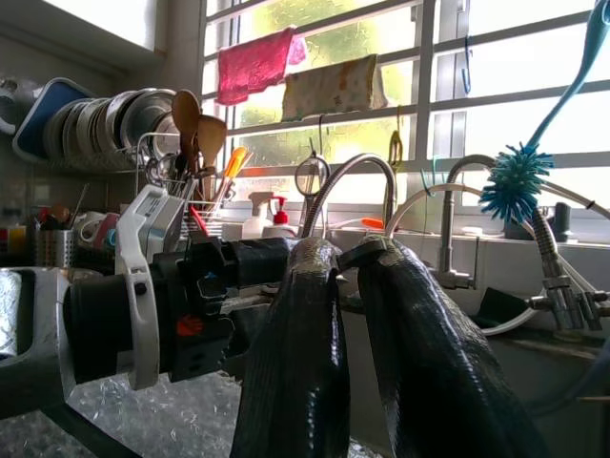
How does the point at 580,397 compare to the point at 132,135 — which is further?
the point at 132,135

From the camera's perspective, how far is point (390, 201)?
0.652m

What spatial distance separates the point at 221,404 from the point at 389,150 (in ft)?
1.931

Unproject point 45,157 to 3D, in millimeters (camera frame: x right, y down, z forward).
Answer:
(-700, -170, 1014)

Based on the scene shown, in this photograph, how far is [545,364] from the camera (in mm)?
493

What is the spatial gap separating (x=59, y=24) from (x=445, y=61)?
89.2 centimetres

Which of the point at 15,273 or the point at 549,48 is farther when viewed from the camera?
the point at 549,48

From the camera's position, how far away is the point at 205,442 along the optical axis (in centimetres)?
18.7

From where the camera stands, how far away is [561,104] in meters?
0.463

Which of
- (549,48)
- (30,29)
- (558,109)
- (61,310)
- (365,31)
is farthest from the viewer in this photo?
(30,29)

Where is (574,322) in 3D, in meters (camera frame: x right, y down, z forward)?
(0.269, 0.102, 0.373)

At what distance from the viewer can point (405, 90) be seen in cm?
72.3

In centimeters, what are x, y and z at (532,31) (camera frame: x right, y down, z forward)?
(35.9, -29.9, 59.3)

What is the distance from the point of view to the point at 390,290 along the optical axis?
74 millimetres

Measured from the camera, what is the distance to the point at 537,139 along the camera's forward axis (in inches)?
17.71

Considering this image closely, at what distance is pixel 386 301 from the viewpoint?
73 millimetres

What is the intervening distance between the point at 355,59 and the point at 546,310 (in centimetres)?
57.4

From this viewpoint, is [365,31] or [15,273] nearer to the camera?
[15,273]

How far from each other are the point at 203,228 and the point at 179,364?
26.80 inches

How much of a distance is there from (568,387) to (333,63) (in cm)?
71.3

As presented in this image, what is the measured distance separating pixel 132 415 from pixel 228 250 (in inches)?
4.36

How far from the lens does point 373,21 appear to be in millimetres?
781

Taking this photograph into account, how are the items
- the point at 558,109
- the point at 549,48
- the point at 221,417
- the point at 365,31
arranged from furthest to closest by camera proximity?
the point at 365,31 → the point at 549,48 → the point at 558,109 → the point at 221,417
